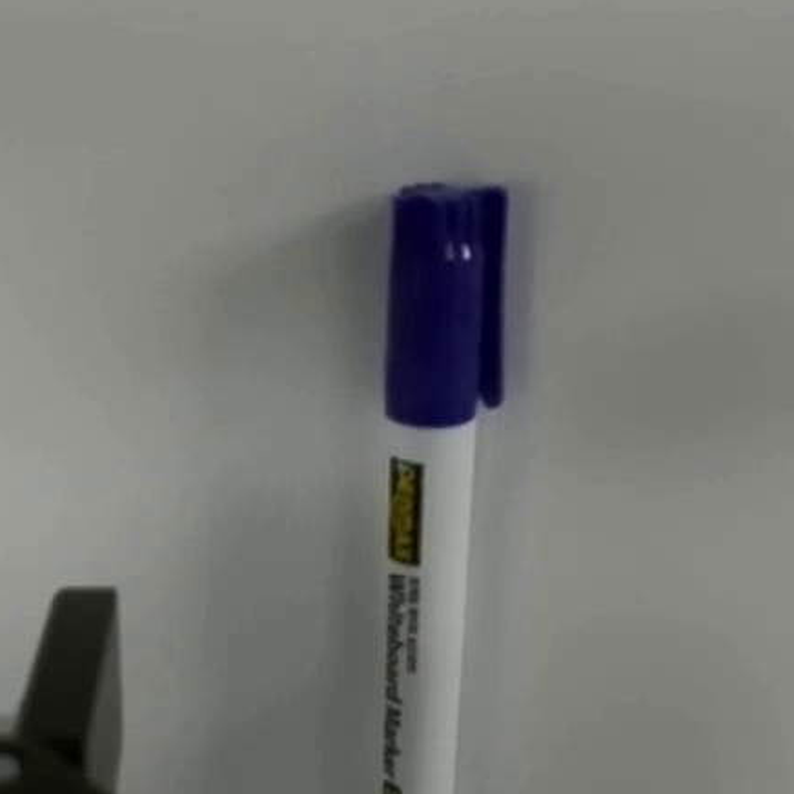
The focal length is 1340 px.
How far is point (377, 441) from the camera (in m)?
0.240
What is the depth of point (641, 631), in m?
0.251
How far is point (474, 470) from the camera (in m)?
0.240
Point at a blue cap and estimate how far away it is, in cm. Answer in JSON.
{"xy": [450, 221], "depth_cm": 20.9}
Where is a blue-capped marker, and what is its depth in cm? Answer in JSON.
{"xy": [441, 379], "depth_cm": 21.9}
